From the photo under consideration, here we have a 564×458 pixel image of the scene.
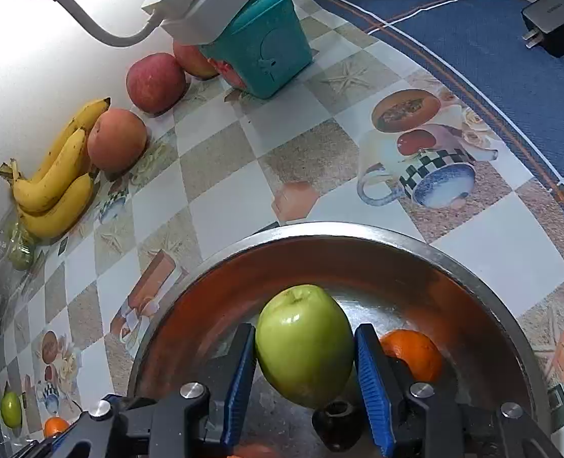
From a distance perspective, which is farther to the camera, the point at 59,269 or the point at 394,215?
the point at 59,269

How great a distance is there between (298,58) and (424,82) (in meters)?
0.114

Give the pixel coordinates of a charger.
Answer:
(557,22)

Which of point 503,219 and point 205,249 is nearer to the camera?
point 503,219

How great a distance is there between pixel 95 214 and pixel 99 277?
0.285 feet

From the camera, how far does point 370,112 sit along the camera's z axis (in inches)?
8.36

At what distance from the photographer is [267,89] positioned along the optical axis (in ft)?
0.848

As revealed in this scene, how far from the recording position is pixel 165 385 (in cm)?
17.6

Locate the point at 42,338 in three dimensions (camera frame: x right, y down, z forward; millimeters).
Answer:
(-314, 132, 295)

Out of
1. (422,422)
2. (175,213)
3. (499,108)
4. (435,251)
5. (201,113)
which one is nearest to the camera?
(422,422)

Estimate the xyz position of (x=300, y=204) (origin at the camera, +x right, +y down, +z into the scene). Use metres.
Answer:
(0.012, -0.016, 0.203)

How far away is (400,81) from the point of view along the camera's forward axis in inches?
8.43

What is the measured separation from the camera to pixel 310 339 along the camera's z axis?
98mm

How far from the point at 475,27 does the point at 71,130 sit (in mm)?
472

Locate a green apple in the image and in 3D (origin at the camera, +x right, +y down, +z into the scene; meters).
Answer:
(304, 342), at (0.007, 0.038, 0.098)

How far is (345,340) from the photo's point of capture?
0.103 m

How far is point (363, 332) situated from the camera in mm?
107

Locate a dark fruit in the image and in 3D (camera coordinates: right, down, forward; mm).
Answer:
[336, 423], at (24, 89, 121)

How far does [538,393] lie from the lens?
0.081 metres

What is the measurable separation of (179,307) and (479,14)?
0.382m
